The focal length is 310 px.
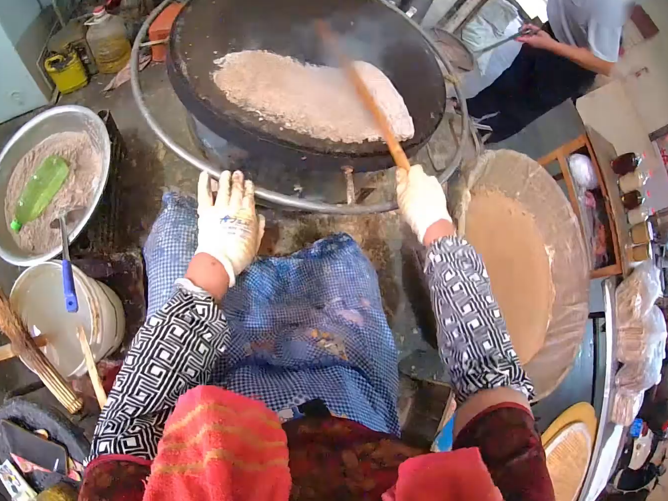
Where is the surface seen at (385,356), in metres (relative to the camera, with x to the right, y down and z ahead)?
(0.094, 0.187, 0.516)

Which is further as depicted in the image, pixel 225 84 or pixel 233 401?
pixel 225 84

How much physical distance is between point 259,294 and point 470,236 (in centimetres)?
69.8

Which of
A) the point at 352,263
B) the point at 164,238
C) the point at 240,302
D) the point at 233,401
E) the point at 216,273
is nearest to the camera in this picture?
the point at 233,401

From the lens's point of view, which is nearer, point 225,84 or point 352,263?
point 225,84

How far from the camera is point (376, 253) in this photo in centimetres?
109.4

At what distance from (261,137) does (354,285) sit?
1.065ft

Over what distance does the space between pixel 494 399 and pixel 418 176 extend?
0.342m

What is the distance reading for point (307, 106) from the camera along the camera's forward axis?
50.6 centimetres

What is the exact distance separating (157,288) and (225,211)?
0.169 meters

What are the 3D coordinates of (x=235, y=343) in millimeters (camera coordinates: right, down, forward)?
(-153, 148, 449)

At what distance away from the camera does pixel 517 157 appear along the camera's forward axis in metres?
0.860

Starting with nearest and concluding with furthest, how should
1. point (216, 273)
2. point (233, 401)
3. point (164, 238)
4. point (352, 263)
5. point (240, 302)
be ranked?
point (233, 401), point (216, 273), point (164, 238), point (240, 302), point (352, 263)

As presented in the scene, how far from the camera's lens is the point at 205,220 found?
40.0cm

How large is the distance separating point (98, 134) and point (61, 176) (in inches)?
5.95

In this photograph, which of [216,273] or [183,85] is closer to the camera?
[216,273]

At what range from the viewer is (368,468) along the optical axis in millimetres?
209

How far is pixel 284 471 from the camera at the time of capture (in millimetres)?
189

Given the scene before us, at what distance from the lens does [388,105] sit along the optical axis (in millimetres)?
529

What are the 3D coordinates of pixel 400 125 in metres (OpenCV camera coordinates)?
(0.129, -0.232, 0.530)

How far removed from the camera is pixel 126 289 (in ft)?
2.234

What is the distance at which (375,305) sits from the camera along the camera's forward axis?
58.7 cm

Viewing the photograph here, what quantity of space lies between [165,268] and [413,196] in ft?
1.313
